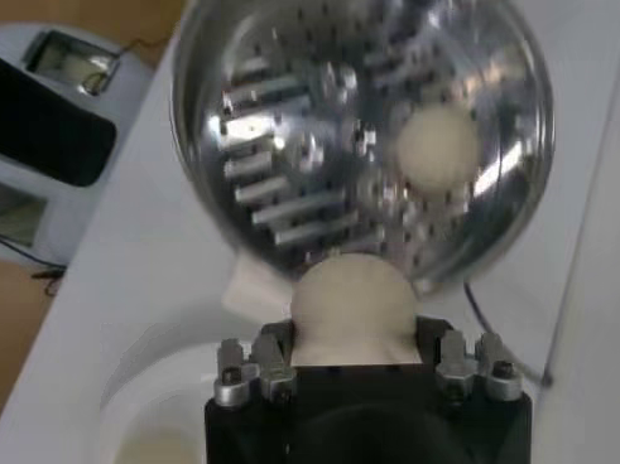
Operator: In terms of distance to the camera, which is greater: point [520, 409] or point [18, 209]?
(1) point [520, 409]
(2) point [18, 209]
Robot: 2
Operator: Of the two, point [181, 310] and point [111, 64], which is closest to the camera?
(1) point [111, 64]
(2) point [181, 310]
Robot: 2
Operator: What is the true 3D distance from point [18, 209] to point [520, 409]?
(1) 129.7 cm
(2) 195.3 cm
Robot: 1
Operator: Point [181, 310] from point [256, 189], distance?
(1) 6.2 cm
(2) 11.6 cm
(3) 3.3 cm
(4) 21.6 cm
Robot: 4
Operator: the depth at point [150, 170]?
(1) 25.6 cm
(2) 51.7 cm
(3) 12.7 cm
(4) 104.4 cm
Robot: 2
Operator: Which is the closer of the two, point [256, 189] or point [346, 409]?
(1) point [346, 409]
(2) point [256, 189]
Robot: 1
Operator: How far are point [346, 409] and point [111, 64] from each other?
(1) 68.6 cm
(2) 120.7 cm
(3) 212.6 cm
(4) 374.2 cm
Robot: 2
